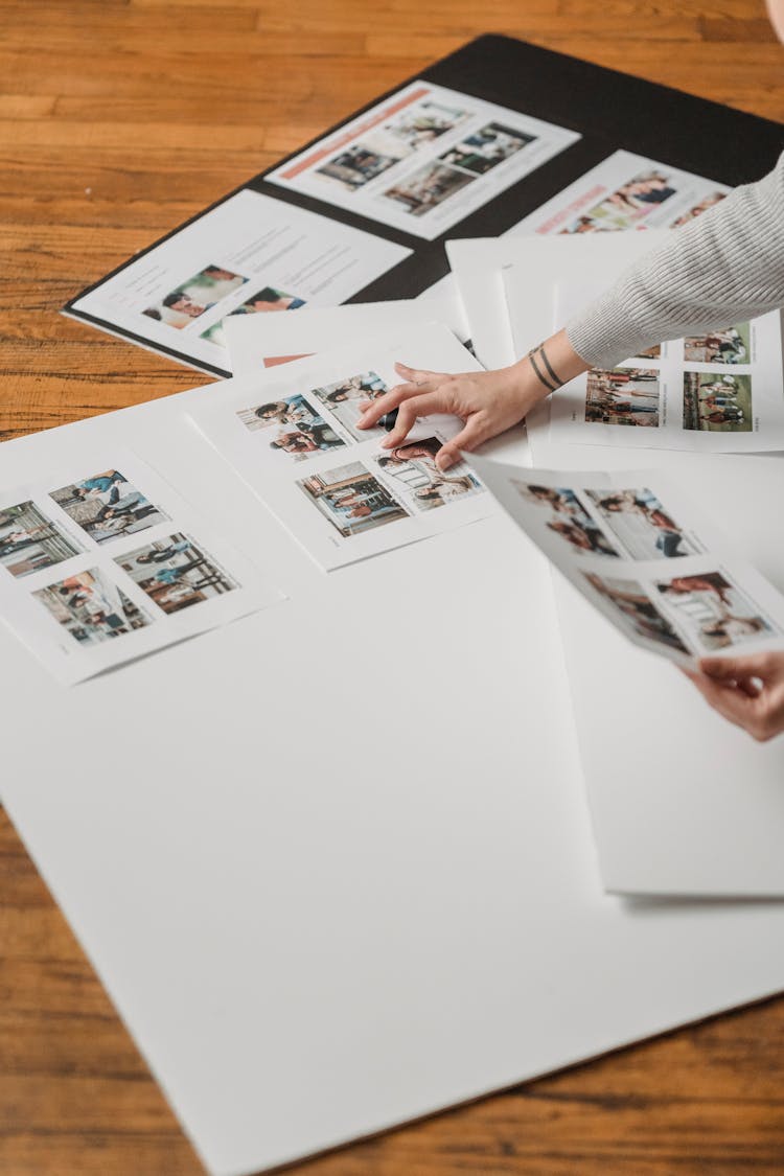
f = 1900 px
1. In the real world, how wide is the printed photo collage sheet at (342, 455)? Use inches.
8.0 inches
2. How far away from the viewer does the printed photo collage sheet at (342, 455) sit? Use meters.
1.712 meters
